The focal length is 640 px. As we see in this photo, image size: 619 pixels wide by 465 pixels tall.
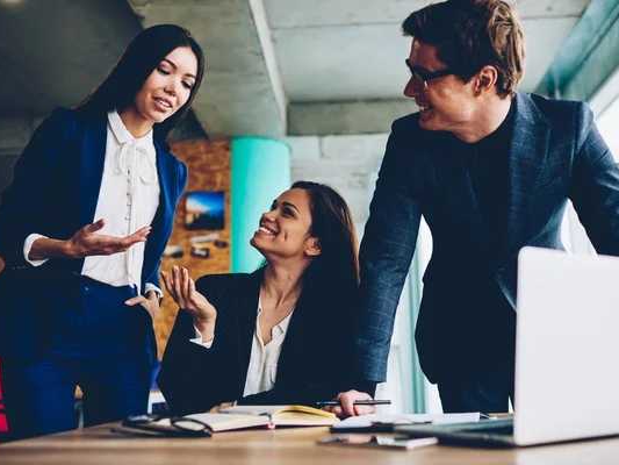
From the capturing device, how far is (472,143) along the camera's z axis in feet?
5.39

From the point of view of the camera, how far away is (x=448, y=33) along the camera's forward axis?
5.28ft

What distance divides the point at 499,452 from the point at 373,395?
72 centimetres

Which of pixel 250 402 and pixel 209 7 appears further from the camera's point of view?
pixel 209 7

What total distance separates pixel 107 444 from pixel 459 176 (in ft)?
3.43

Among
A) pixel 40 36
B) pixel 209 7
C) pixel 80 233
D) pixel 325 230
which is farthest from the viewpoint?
pixel 40 36

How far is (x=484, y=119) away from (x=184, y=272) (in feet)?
2.79

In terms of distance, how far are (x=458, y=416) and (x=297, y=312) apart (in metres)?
0.87

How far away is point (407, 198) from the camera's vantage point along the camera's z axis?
1.64 meters

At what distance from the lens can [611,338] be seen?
76 cm

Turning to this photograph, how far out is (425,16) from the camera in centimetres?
166

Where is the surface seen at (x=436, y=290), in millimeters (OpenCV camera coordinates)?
(317, 144, 1621)

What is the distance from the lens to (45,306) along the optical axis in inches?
58.9

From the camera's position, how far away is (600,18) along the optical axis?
14.7 feet

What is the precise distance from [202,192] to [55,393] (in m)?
4.28

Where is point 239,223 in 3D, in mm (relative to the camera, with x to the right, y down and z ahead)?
(-594, -74, 5483)

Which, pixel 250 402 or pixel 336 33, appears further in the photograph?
pixel 336 33

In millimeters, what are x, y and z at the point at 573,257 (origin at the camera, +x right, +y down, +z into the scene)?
(292, 28, 720)

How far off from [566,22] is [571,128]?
11.9 ft

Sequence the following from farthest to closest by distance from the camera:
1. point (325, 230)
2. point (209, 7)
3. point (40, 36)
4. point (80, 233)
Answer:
point (40, 36)
point (209, 7)
point (325, 230)
point (80, 233)

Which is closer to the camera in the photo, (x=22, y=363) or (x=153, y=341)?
(x=22, y=363)

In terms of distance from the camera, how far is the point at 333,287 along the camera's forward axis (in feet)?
6.72

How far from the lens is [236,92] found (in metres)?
4.85
